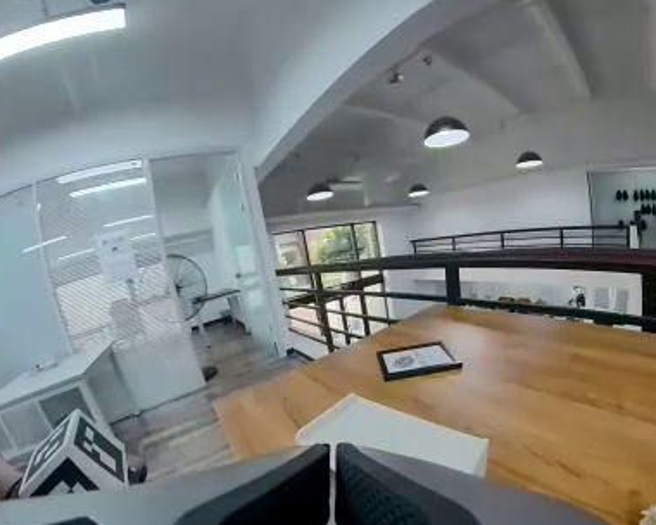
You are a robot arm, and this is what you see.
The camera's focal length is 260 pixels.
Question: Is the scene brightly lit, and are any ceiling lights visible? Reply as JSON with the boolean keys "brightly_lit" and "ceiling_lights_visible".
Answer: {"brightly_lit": true, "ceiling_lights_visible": true}

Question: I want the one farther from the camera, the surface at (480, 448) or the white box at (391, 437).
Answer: The white box at (391, 437)

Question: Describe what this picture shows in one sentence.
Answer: A wide-angle view from a gripper shows a wooden table with a black-framed picture and a white object on it, beside a dark railing, with a glass-walled room on the left and hanging lamps above.

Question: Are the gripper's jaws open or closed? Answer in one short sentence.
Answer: The gripper looks closed or nearly closed.

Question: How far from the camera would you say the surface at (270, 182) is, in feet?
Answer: 18.3 feet

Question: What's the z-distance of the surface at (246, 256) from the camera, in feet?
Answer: 9.9 feet

